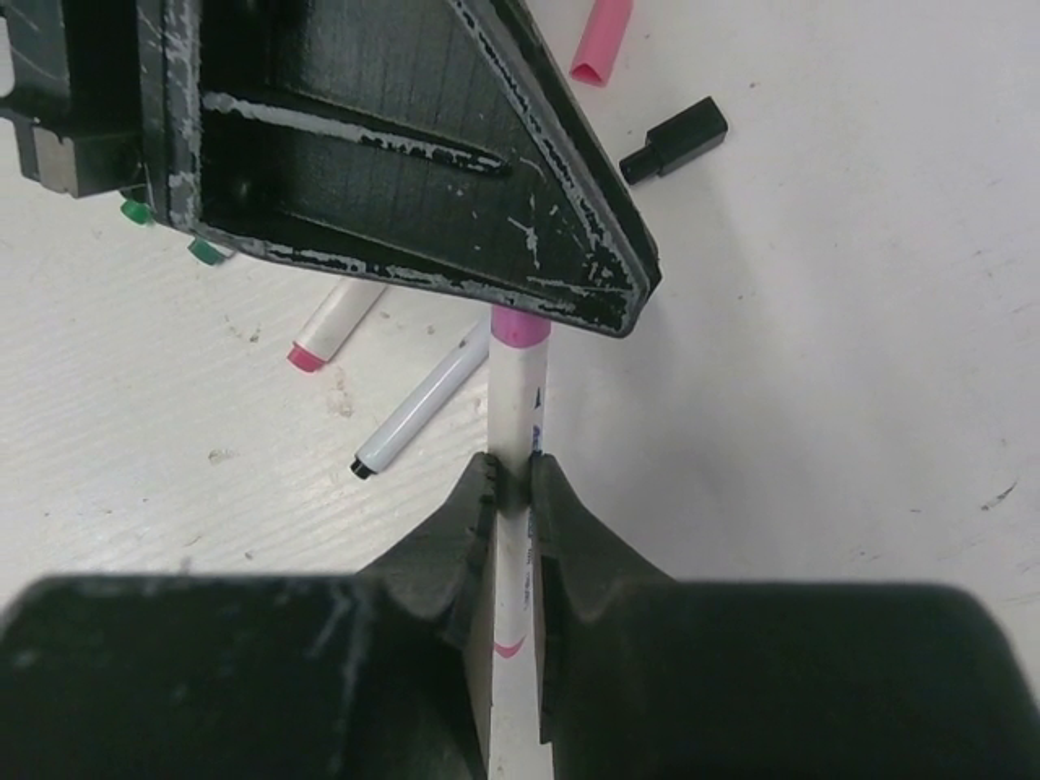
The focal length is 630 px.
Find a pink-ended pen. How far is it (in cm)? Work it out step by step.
Location: (330, 325)
Edges: (318, 309), (349, 333)
Apparent size = √((349 − 318)² + (333 − 309)²) = 39 px
True size ≈ 1.2 cm
Depth = focal length × true size ÷ apparent size = 630 × 1.2 ÷ 39 = 19.4 cm
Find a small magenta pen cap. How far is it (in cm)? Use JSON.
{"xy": [605, 31], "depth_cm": 20.2}
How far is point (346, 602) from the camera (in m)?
0.036
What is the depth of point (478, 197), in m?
0.110
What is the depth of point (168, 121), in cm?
9.8
